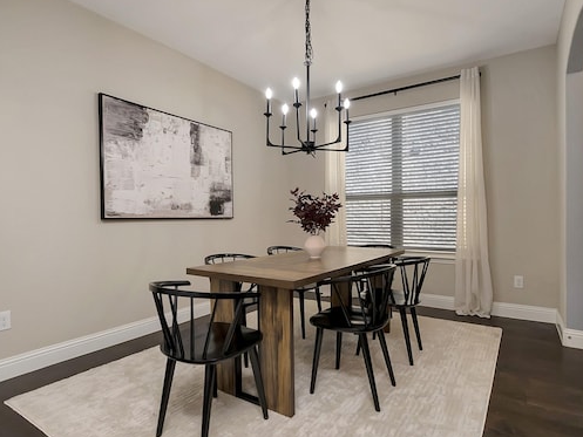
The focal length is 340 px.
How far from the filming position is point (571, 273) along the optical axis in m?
2.78

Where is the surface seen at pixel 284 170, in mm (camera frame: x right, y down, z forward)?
(-100, -705, 5004)

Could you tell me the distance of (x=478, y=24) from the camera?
296cm

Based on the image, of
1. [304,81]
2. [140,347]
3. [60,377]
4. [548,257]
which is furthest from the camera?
[304,81]

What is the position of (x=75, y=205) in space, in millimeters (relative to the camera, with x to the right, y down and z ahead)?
(-1685, -102, 2688)

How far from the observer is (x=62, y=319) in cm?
261

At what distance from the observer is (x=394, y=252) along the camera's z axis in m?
2.98

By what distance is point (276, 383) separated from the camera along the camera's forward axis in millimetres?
1882

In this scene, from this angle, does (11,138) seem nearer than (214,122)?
Yes

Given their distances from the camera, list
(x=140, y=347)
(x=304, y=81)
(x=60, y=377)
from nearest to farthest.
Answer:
(x=60, y=377), (x=140, y=347), (x=304, y=81)

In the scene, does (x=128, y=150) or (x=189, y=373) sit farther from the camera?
(x=128, y=150)

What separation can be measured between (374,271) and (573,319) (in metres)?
2.03

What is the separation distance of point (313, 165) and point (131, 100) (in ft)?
8.19

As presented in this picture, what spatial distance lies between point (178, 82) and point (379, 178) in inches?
102

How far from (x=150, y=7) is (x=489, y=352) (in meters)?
3.78

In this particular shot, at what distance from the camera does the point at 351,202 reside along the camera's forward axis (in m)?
4.56

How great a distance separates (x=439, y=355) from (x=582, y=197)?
1.71 meters

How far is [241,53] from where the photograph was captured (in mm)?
3478

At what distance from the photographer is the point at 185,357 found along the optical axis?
156 cm

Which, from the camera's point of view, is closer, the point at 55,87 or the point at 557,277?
the point at 55,87

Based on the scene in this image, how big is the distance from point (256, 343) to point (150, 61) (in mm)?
2814

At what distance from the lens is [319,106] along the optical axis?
4776mm

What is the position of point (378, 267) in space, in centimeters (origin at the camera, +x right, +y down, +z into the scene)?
(54, 30, 212)
